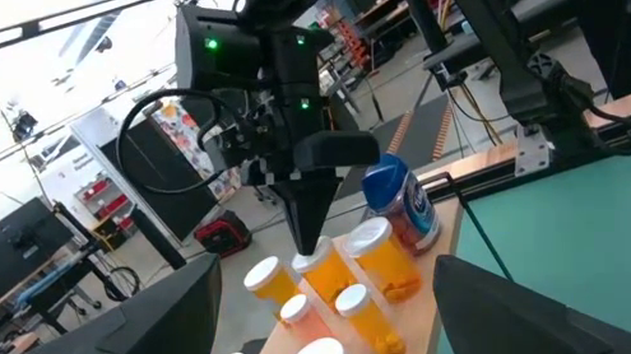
Could you tell me how far apart the spot at (121, 40) and the spot at (171, 161) really are? No need to be exact. Spell it out. -> five feet
Quick one: depth of the spot at (400, 129)? No need to be exact. Spell it out. -> twelve feet
The spot at (522, 116) is it farther from camera than the spot at (121, 40)? Yes or no? -> no
Please compare the spot at (171, 161) and the spot at (403, 167) and say which is nearer to the camera. -> the spot at (403, 167)
What is the depth value of the spot at (106, 35)? No need to be exact. Spell it out. -> thirteen feet
What's the depth to the spot at (161, 245)? No need to be exact. Spell it out. -> twelve feet
If you measured straight from the spot at (106, 35) to the spot at (403, 167) with a ruler, what would you get? No need to be exact. Spell it out. -> fifteen feet
